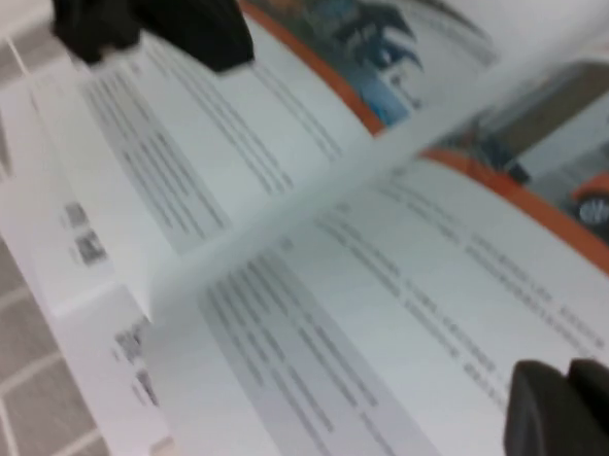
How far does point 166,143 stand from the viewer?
33.7 cm

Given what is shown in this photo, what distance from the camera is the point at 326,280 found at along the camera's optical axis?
0.785 feet

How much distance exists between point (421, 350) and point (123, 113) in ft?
0.79

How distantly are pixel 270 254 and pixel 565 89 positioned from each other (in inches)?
5.52

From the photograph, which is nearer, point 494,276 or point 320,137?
point 494,276

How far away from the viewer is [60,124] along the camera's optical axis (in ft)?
1.26

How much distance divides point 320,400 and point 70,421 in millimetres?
137

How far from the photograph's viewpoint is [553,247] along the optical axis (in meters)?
0.21

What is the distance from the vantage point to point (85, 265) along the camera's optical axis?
0.32 metres

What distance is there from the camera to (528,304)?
0.666 feet

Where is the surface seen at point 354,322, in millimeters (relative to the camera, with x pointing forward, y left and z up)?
(220, -18, -34)

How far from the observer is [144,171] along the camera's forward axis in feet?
1.08

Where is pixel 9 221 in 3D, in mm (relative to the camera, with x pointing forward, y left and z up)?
(362, 168, 3)

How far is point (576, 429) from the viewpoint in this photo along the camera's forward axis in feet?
0.29

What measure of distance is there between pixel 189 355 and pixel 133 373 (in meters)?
0.05

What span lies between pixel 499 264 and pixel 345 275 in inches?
2.20

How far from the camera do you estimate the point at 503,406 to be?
187 millimetres

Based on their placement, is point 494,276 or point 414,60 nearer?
point 494,276

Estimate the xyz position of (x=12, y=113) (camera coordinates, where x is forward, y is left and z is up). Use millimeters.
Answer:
(418, 192, 75)

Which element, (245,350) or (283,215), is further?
(283,215)

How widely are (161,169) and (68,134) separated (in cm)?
8.3
